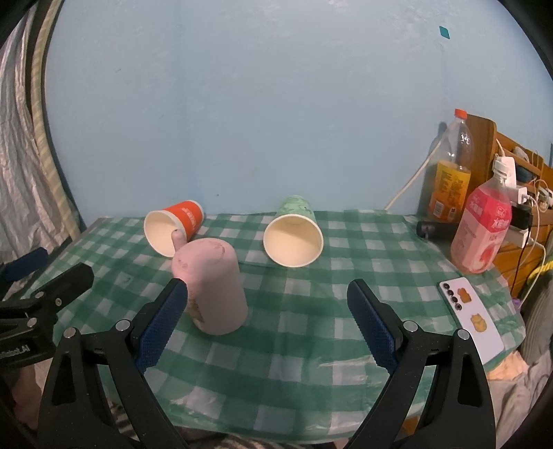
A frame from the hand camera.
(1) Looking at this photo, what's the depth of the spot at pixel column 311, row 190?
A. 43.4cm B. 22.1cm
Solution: A
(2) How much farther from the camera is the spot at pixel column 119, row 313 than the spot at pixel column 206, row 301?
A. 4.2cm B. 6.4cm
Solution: A
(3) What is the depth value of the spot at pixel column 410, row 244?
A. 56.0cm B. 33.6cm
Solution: B
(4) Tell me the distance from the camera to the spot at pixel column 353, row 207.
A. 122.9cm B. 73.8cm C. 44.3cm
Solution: C
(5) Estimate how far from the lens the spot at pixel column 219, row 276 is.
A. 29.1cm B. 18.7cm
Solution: B
